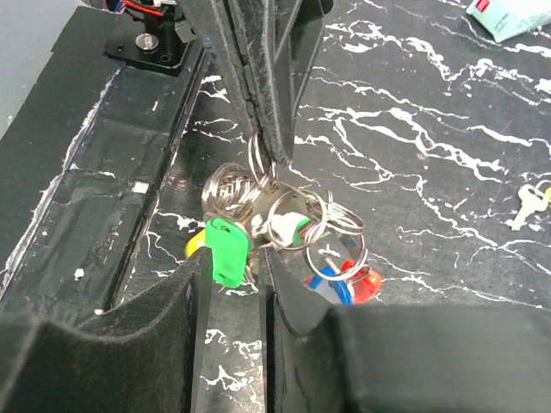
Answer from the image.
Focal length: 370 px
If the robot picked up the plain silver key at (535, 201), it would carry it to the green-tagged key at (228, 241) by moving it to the left in the frame.
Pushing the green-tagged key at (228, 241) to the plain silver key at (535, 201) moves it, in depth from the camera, farther
